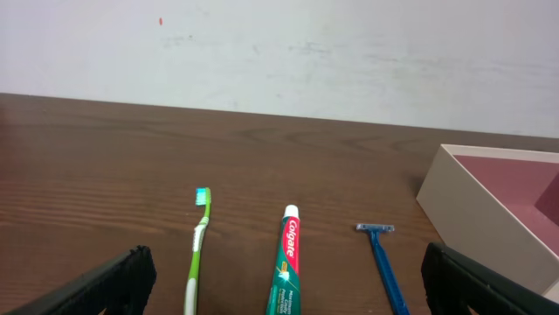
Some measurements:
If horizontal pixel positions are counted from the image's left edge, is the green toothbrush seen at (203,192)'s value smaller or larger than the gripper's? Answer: smaller
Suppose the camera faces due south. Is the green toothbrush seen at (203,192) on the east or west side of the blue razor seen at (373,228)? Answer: east
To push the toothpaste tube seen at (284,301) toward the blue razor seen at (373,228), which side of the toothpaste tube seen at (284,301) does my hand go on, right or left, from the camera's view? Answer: left
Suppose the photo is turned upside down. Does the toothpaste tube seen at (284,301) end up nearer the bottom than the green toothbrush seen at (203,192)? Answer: no
